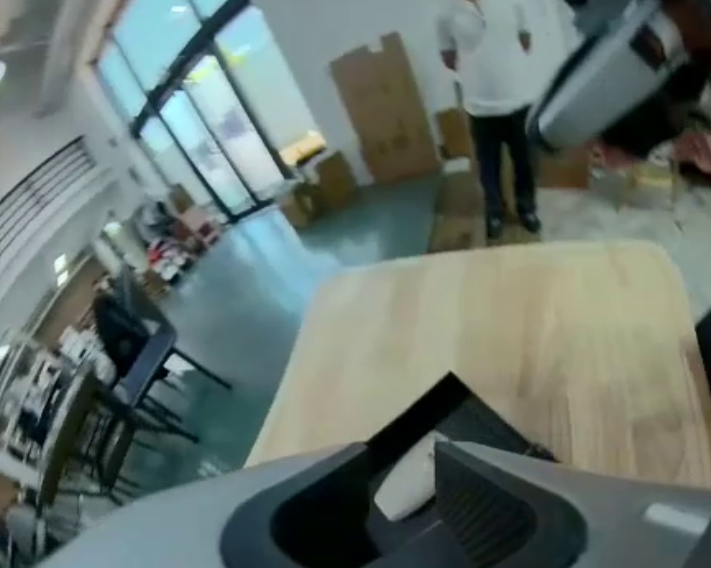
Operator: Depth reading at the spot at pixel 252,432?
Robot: 0.98 meters
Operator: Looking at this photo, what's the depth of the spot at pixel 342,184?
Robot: 2.49 meters
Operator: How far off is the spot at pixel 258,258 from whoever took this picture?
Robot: 2.52 meters
